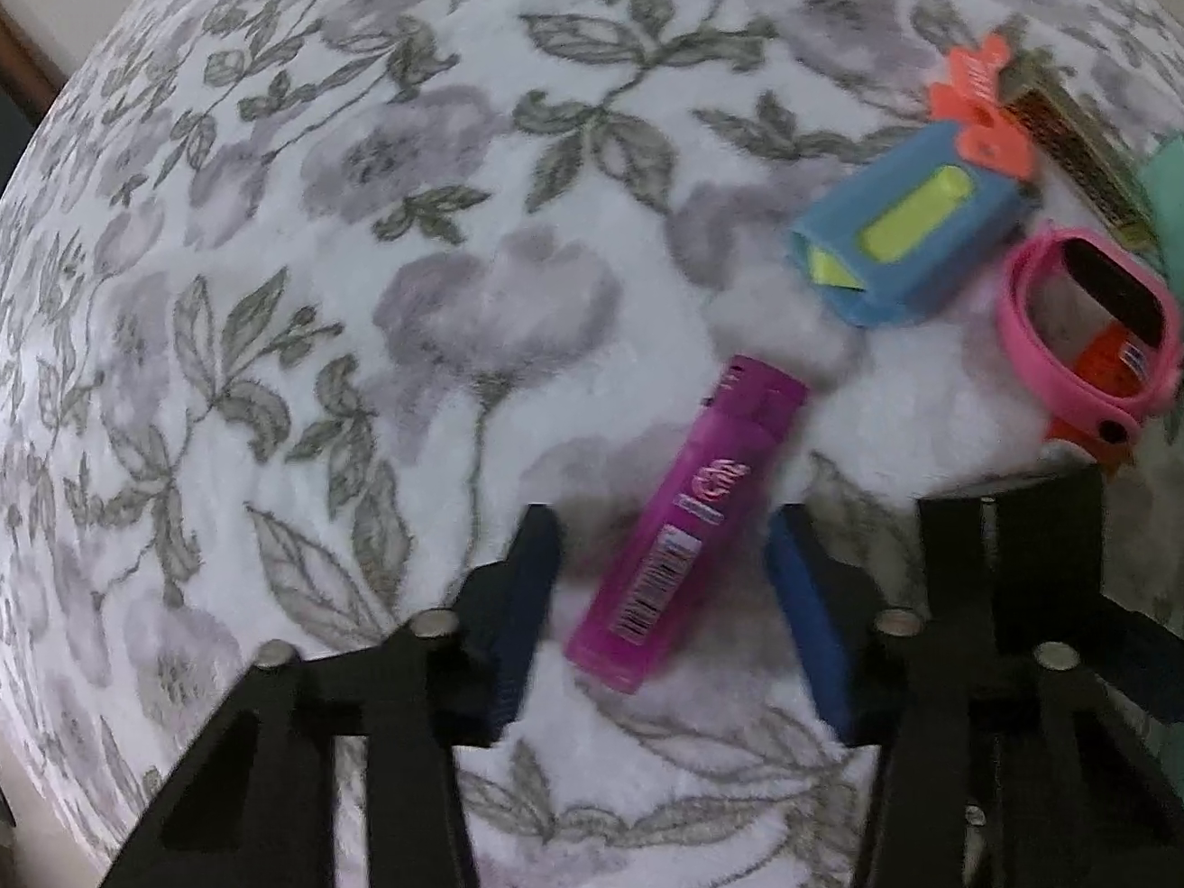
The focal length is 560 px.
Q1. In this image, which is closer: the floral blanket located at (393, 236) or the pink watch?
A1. the pink watch

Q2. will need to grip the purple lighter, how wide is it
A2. 1.9 centimetres

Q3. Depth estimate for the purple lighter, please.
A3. 11.5 centimetres

